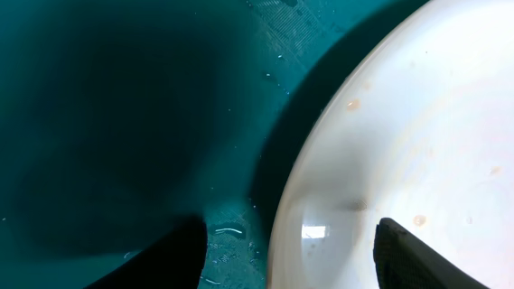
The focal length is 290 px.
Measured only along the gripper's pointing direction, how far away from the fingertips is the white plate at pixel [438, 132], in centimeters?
Something like 2.3 cm.
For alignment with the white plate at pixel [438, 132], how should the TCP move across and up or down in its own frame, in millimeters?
The in-plane displacement from the gripper axis to the white plate at pixel [438, 132] amounts to 54 mm to the right and 24 mm up.
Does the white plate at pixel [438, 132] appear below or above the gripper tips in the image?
In the image, the white plate at pixel [438, 132] is above the gripper tips.
